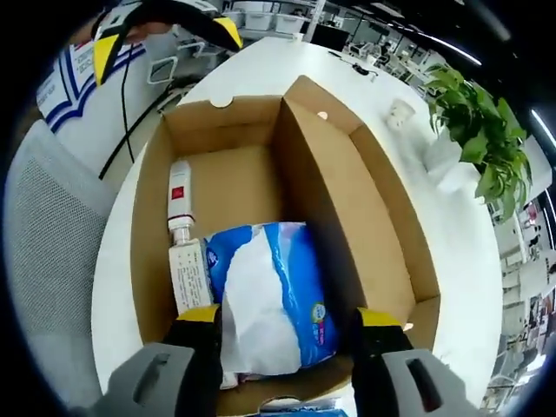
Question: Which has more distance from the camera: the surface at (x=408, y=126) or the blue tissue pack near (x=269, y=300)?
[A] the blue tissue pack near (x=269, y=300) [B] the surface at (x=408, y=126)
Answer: B

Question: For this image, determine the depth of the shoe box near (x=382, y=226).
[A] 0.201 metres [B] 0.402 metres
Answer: A

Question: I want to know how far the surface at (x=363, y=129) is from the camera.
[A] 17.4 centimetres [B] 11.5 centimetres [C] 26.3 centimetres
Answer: C

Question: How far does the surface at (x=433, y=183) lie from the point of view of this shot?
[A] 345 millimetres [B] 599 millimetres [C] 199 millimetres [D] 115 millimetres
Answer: A

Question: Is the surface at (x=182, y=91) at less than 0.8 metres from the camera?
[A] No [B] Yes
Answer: A

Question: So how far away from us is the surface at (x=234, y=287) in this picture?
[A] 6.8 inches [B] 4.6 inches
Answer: B

